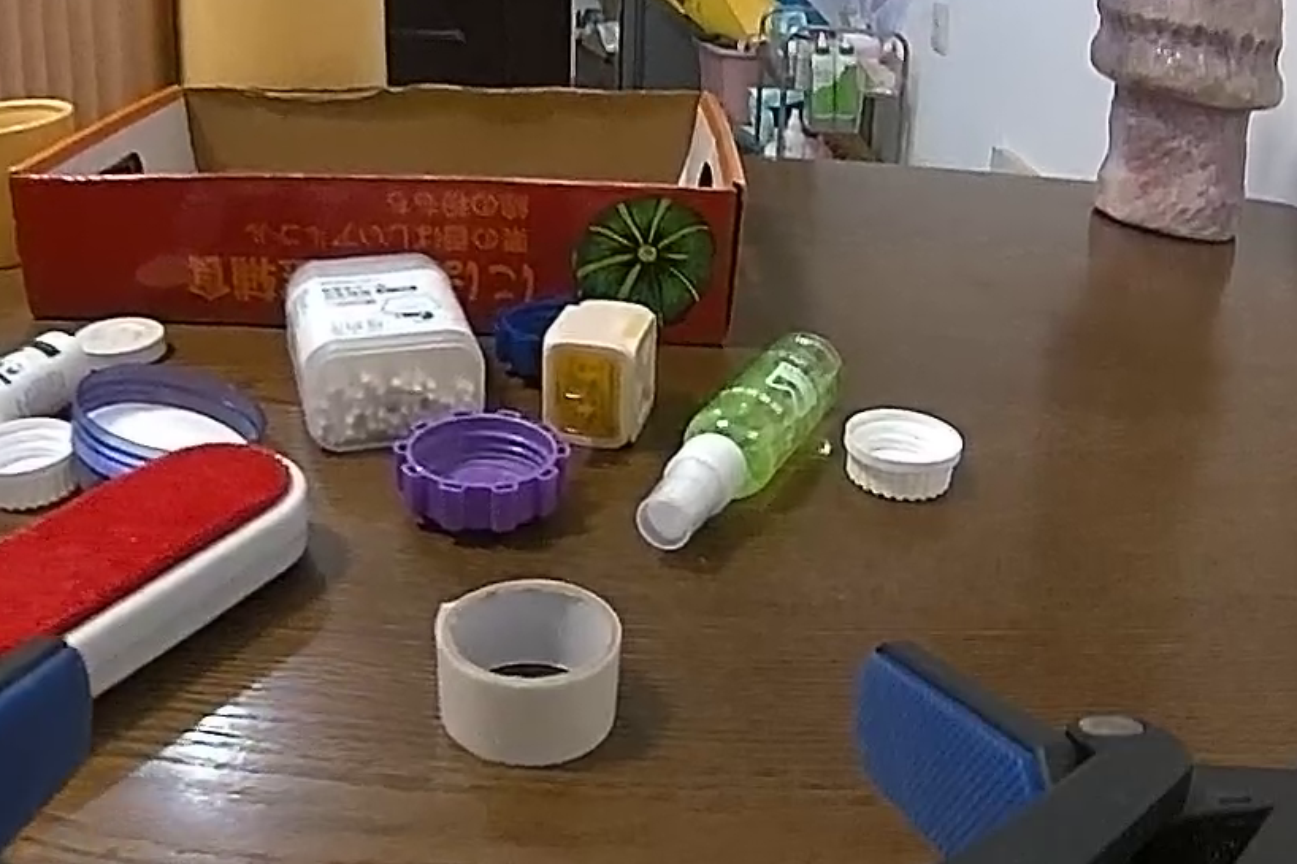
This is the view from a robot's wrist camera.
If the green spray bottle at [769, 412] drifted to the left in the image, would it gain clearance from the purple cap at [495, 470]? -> no
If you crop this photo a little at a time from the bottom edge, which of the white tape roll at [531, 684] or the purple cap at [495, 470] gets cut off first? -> the white tape roll
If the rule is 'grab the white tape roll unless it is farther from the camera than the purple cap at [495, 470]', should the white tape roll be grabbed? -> yes
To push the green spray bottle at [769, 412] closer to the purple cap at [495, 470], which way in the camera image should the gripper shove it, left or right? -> left
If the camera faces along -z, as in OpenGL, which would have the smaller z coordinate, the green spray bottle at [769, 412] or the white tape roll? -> the green spray bottle
